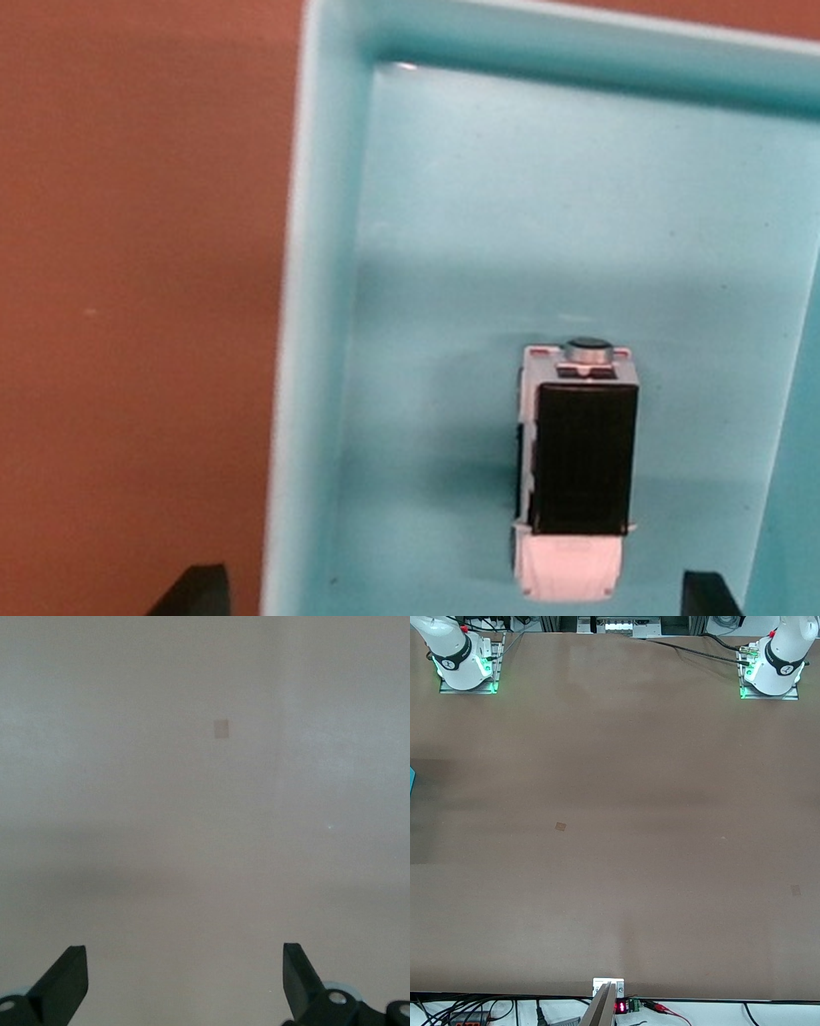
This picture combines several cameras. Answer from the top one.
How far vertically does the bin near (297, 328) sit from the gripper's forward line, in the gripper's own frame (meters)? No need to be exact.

up: 0.04

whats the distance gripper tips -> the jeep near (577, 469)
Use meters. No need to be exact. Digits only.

0.16

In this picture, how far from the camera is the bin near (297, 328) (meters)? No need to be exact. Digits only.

0.27

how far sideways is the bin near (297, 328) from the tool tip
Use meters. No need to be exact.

left: 0.06

